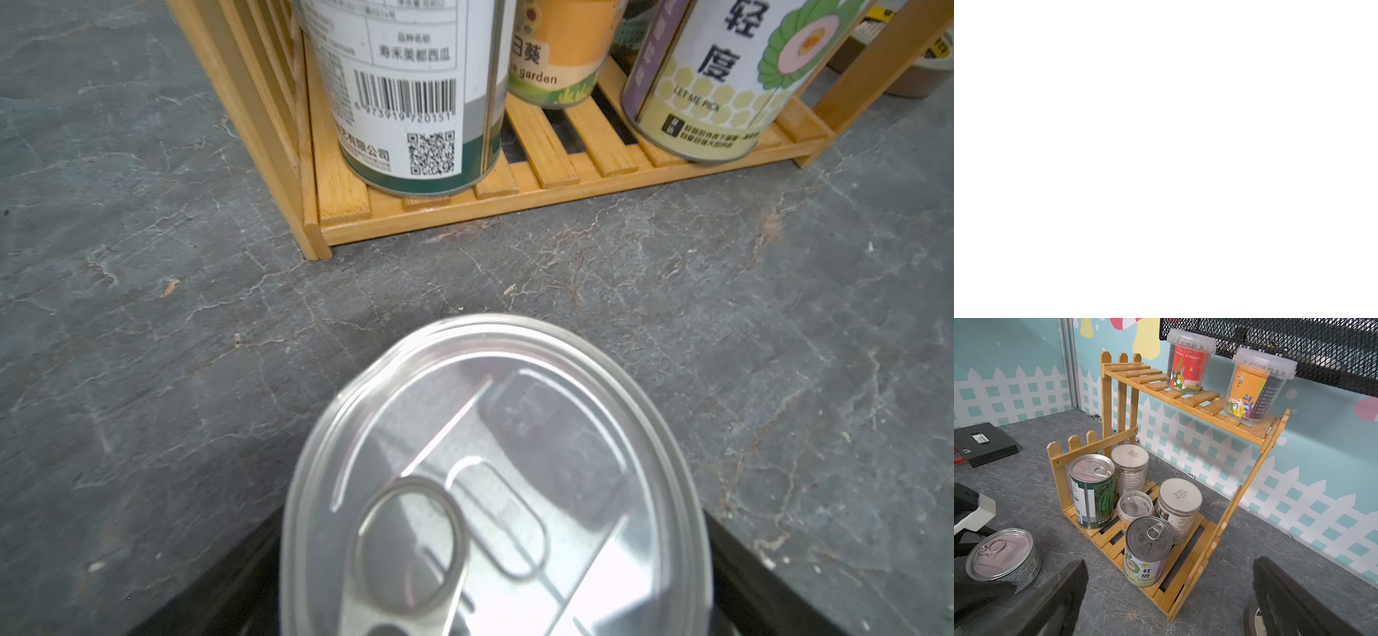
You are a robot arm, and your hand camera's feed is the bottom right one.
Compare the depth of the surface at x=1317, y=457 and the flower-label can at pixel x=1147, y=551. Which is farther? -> The surface at x=1317, y=457.
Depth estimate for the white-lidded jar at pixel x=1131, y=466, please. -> About 37.8 cm.
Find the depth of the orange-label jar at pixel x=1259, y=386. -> Estimated at 18.9 cm.
